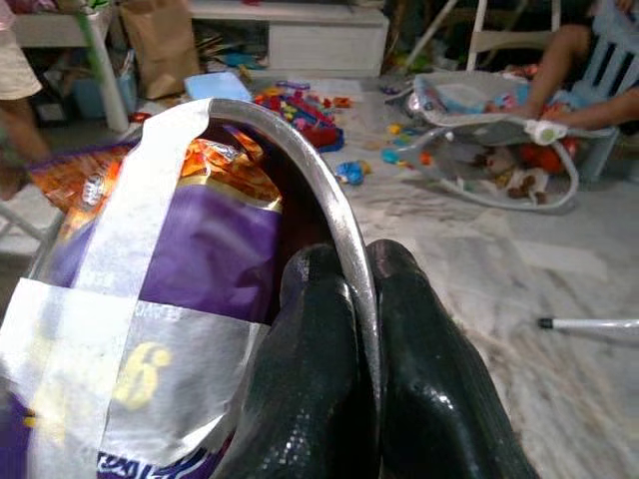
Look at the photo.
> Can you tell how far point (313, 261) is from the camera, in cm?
8.9 cm.
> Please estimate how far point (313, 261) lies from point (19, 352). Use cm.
10.3 cm.
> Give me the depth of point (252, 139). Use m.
0.122 m.
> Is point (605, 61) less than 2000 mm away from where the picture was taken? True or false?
True.
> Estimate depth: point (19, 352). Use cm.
12.5 cm.
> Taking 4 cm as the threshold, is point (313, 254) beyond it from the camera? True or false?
True.
